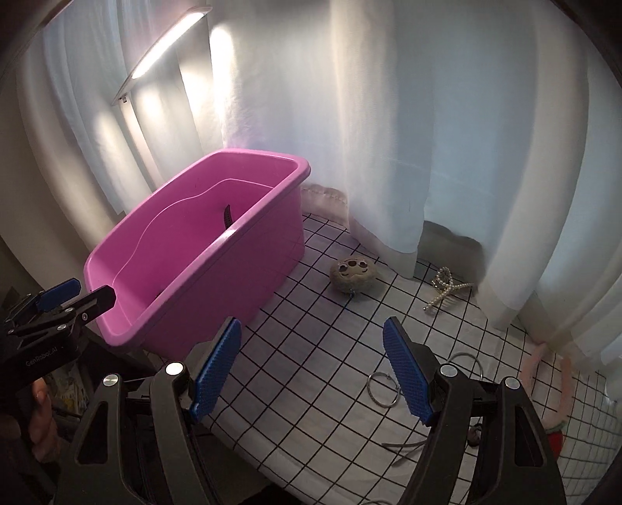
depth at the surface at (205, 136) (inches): 17
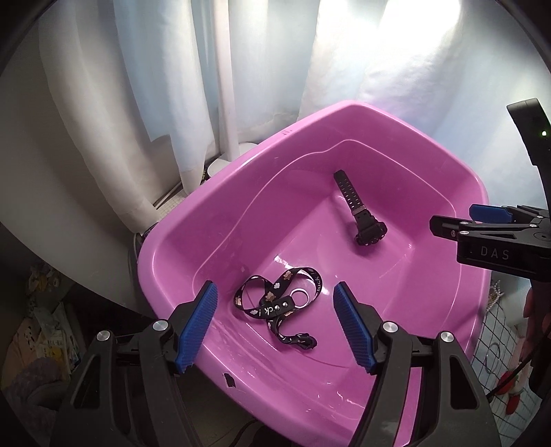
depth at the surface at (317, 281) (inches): 12
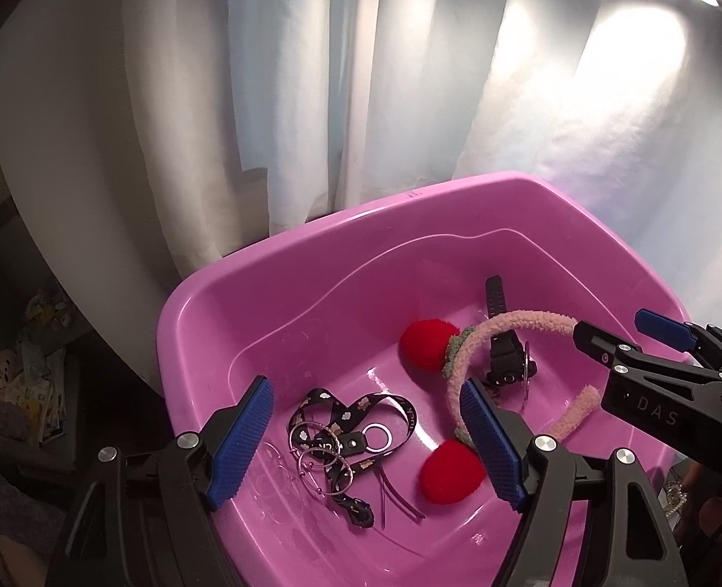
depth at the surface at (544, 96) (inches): 9
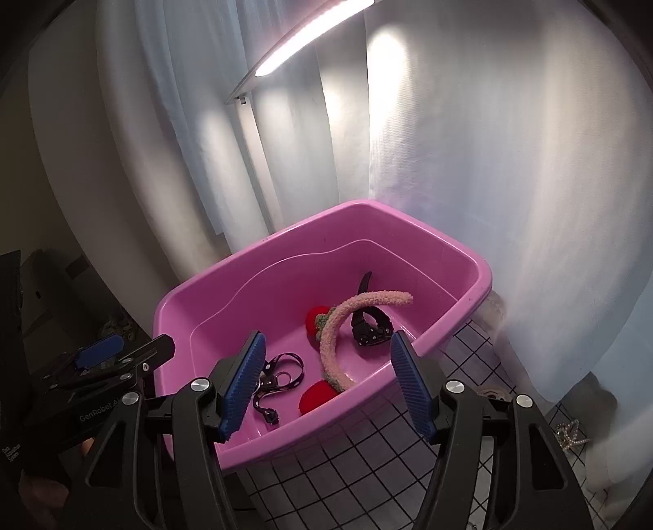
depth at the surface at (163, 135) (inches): 13
